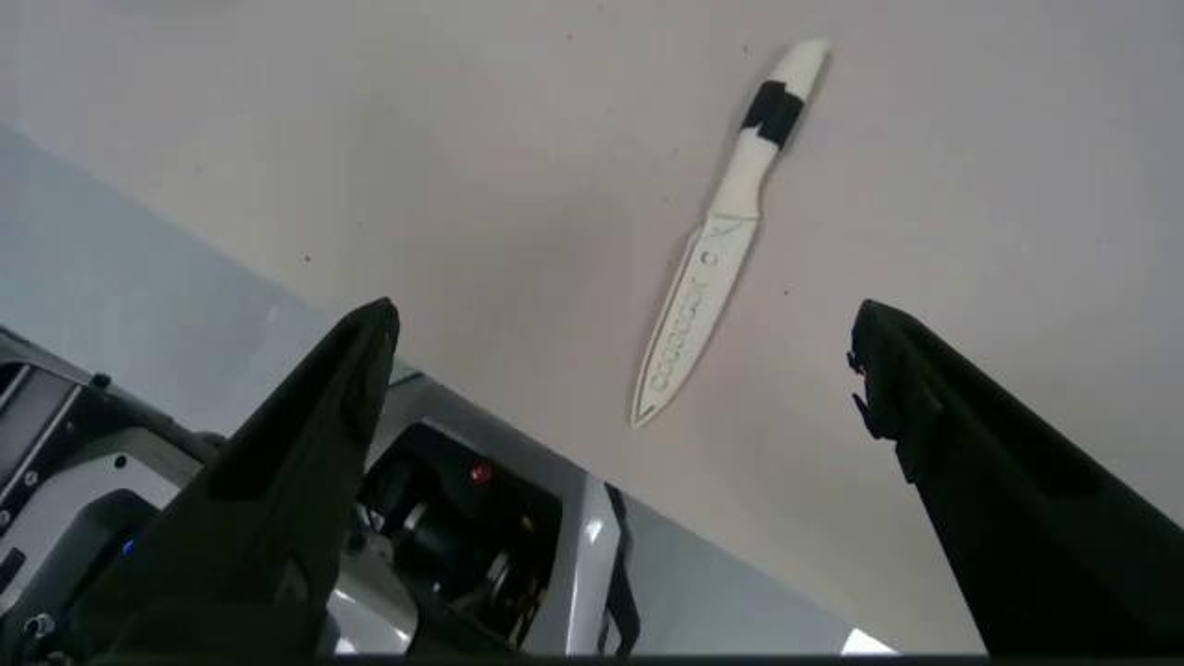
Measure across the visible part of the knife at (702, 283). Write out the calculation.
Real span: about 18.2 cm
Endpoints: (645, 423), (801, 43)
Span in pixels = sqrt((801 - 645)^2 + (423 - 43)^2) = 411 px
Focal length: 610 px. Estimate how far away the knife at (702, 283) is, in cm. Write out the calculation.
Depth = focal length * real span / span in pixels = 610 * 18.2 / 411 = 27.0 cm
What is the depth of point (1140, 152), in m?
0.231
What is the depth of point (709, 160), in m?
0.275
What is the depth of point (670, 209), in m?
0.279
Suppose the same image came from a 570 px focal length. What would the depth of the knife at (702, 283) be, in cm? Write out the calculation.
Depth = focal length * real span / span in pixels = 570 * 18.2 / 411 = 25.2 cm
